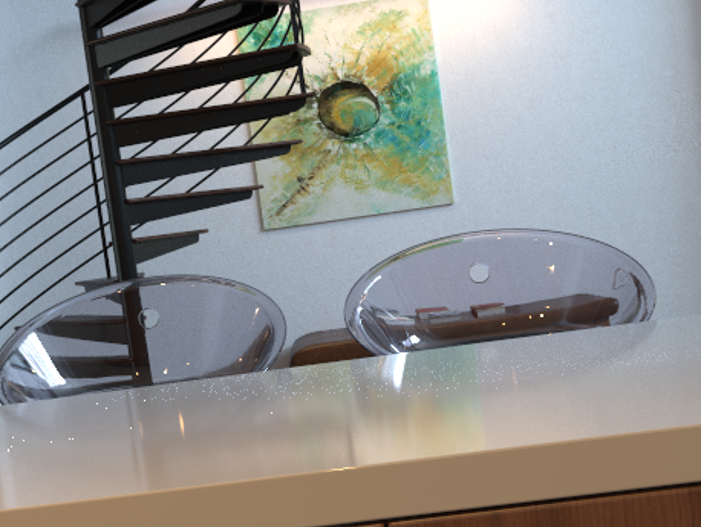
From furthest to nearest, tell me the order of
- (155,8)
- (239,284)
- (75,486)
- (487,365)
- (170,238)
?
(155,8)
(170,238)
(239,284)
(487,365)
(75,486)

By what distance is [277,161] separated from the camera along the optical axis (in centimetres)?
784

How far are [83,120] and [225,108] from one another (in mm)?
1738

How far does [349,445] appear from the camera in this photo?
1323 millimetres

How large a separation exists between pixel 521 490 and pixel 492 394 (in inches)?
13.5

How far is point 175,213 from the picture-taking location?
21.8ft

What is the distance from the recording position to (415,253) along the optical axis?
102 inches

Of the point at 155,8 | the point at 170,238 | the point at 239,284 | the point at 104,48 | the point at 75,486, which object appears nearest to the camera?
the point at 75,486

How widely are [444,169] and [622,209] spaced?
40.2 inches

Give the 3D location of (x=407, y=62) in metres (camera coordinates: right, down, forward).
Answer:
(0.32, -1.14, 7.84)

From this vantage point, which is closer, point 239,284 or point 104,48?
point 239,284

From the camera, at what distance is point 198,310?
256 cm

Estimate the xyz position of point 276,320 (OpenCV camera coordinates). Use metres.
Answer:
(-0.13, 0.10, 2.39)

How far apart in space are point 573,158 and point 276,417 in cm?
651

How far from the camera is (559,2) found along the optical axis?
786 centimetres

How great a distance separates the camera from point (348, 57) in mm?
7832

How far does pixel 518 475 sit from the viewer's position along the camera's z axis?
1208mm

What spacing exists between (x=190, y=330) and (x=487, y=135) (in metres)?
5.49

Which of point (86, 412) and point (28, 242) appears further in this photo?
point (28, 242)

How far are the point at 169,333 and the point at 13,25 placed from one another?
5.67 metres

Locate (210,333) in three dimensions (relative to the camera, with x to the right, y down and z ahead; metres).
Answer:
(-0.26, 0.13, 2.54)

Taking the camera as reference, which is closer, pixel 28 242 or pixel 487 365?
pixel 487 365

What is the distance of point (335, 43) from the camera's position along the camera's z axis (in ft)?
25.7
